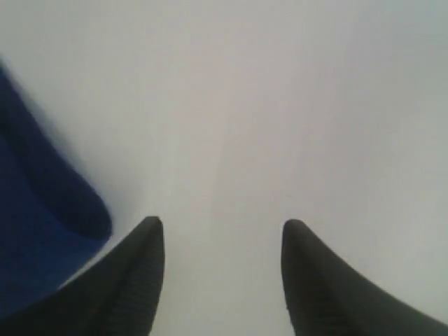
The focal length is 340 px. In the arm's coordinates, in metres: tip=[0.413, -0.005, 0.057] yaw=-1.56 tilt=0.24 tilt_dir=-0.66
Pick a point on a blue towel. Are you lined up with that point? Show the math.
Blue towel: at (54, 220)
Where the gripper would land: (204, 200)
Gap right in the image ≈ -0.068 m
Gap up in the image ≈ -0.006 m
Image right, in the arm's axes = (cos(yaw), sin(yaw)) = (cos(-1.56), sin(-1.56)) = (0.011, -1.000)
Image up, in the arm's axes = (-sin(yaw), cos(yaw)) = (1.000, 0.011)
Move = gap right × image right + gap up × image up = -0.068 × (0.011, -1.000) + (-0.006) × (1.000, 0.011) = (-0.007, 0.068) m
Target = tip + move = (0.413, -0.005) + (-0.007, 0.068) = (0.406, 0.063) m
Distance to move = √((-0.007)² + 0.068²) = 0.068 m
Lined up (within 0.02 m)? 0.068 ≥ 0.02, so no
